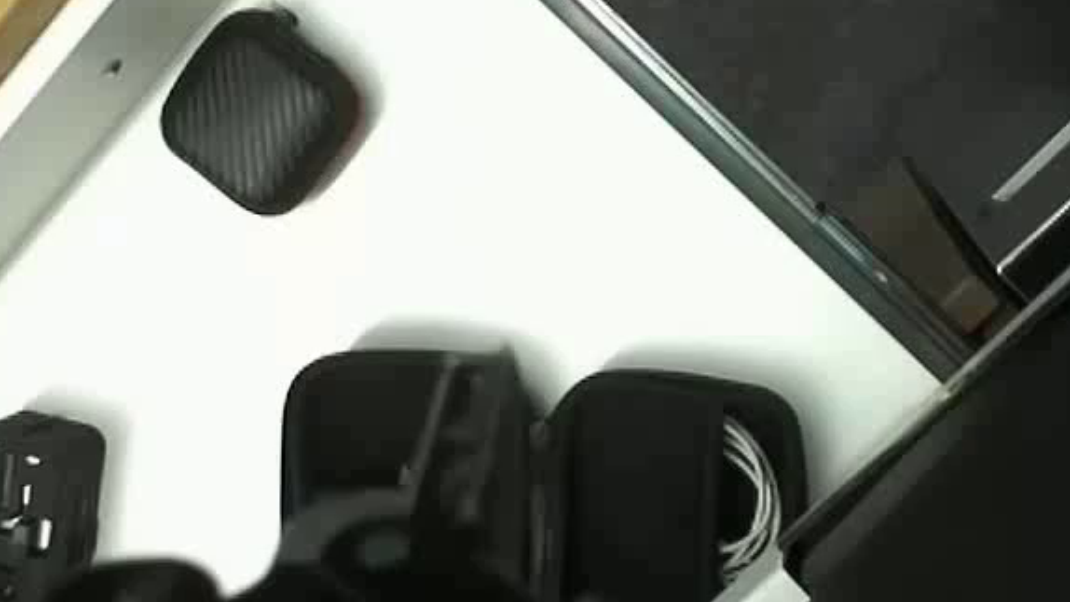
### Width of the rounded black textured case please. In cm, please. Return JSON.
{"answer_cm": 7.6}

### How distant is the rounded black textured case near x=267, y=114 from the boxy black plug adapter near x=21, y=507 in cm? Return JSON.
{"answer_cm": 21.6}

